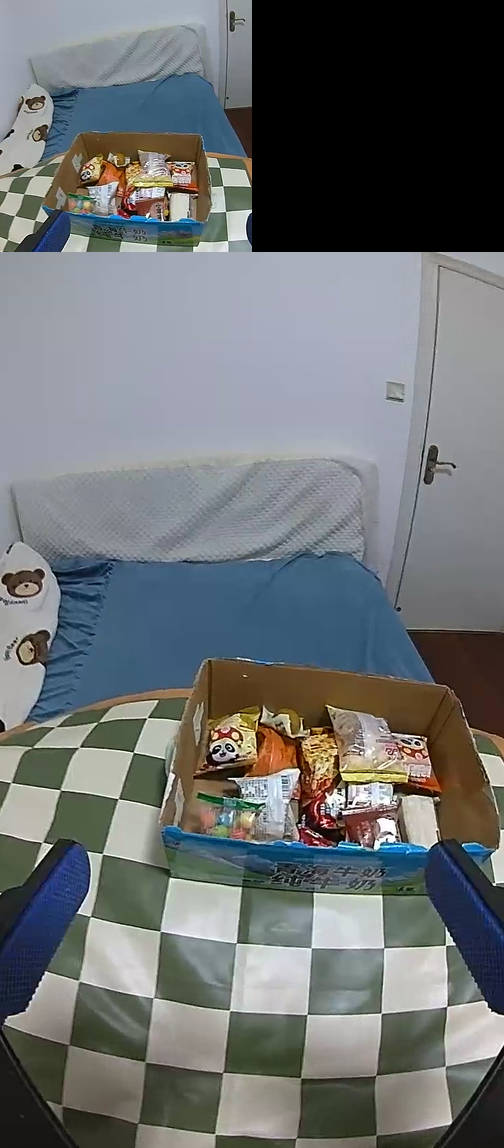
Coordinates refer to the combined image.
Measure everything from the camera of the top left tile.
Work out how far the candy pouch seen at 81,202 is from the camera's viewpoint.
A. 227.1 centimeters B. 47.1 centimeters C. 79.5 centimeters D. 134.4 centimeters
B. 47.1 centimeters
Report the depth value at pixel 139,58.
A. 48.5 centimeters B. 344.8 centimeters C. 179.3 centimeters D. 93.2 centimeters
C. 179.3 centimeters
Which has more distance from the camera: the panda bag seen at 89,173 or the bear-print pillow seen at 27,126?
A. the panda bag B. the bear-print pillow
B. the bear-print pillow
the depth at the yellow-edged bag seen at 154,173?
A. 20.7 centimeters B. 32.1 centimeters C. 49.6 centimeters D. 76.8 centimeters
C. 49.6 centimeters
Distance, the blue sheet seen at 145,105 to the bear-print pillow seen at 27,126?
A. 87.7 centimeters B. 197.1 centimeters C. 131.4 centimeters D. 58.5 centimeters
A. 87.7 centimeters
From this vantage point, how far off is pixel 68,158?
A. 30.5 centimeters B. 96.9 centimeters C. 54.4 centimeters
C. 54.4 centimeters
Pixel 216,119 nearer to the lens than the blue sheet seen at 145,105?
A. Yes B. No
A. Yes
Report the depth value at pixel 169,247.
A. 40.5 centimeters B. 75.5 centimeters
A. 40.5 centimeters
